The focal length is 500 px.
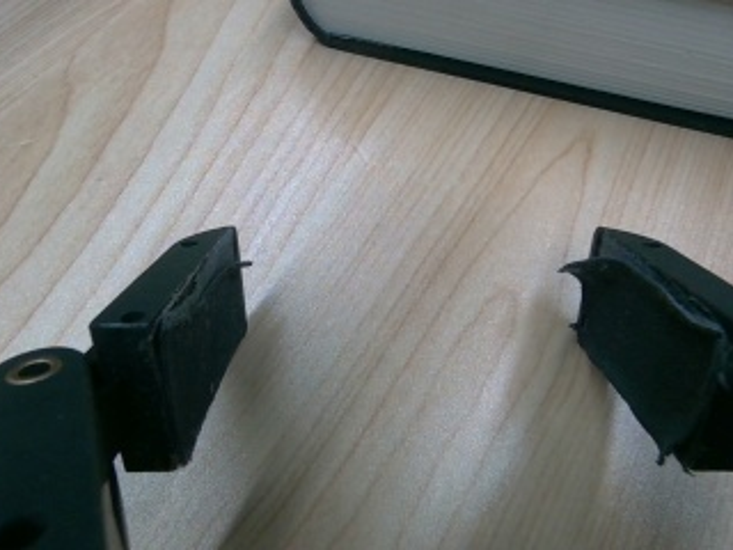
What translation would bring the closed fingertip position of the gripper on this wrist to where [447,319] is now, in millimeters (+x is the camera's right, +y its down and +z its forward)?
(5, 7, -7)

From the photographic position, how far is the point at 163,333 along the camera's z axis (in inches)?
2.51

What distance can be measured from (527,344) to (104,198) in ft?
0.336

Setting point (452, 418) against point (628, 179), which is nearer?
point (452, 418)

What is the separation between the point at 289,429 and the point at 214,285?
0.111 feet

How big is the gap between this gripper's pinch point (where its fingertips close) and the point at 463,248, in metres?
0.012

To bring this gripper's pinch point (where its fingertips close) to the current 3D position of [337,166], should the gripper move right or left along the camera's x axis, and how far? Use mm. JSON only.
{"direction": "left", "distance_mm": 19}

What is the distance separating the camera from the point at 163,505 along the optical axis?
0.296 feet

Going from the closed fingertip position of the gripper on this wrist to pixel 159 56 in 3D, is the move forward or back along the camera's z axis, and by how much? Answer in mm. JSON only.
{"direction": "forward", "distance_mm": 27}

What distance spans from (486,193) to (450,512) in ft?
0.229

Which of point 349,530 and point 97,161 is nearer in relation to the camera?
point 349,530

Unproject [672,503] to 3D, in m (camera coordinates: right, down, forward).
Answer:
(0.055, 0.041, 0.088)

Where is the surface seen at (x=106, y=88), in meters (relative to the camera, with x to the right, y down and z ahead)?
(-0.069, -0.050, 0.134)

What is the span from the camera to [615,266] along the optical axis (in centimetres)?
8.0

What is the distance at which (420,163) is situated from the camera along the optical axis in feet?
0.399

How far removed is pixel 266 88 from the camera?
0.132m

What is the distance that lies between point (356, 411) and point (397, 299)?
2.5 cm

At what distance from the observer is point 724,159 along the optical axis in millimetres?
121

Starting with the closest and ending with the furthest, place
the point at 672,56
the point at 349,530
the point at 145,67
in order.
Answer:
the point at 349,530, the point at 672,56, the point at 145,67

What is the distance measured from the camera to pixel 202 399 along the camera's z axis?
0.075 m

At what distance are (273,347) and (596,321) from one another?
2.46 inches

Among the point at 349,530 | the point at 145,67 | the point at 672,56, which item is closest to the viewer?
the point at 349,530

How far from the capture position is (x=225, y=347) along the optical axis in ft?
0.281

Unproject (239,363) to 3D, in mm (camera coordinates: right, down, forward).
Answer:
(-26, 18, 102)

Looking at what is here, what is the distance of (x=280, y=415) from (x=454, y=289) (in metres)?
0.044

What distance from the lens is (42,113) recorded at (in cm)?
13.0

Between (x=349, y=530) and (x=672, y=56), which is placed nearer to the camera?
(x=349, y=530)
